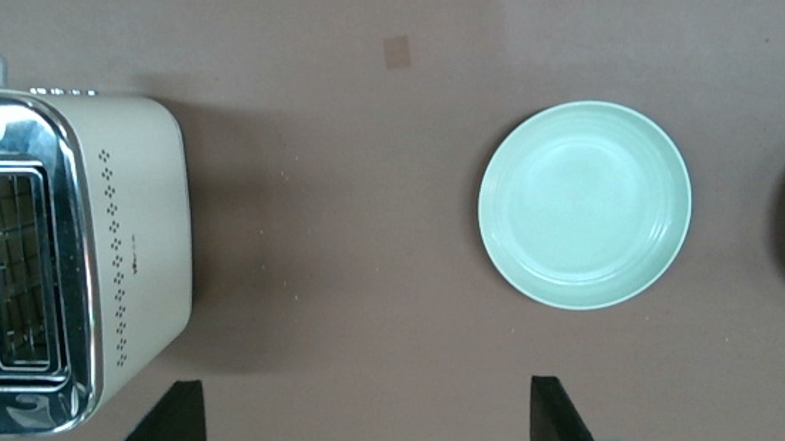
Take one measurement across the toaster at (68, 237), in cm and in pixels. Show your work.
Real span ≈ 24.8 cm
Edge pixels: (68, 90), (68, 428)
Span in the image = 428 − 90 = 338 px
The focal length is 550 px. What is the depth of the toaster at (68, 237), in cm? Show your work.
Depth = focal length × real span / span in the image = 550 × 24.8 / 338 = 40.4 cm
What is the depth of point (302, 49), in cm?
52.6
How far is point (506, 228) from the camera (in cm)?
53.4
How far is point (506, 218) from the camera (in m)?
0.533
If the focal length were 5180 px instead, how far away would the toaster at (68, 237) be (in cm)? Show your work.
Depth = focal length × real span / span in the image = 5180 × 24.8 / 338 = 380.1 cm
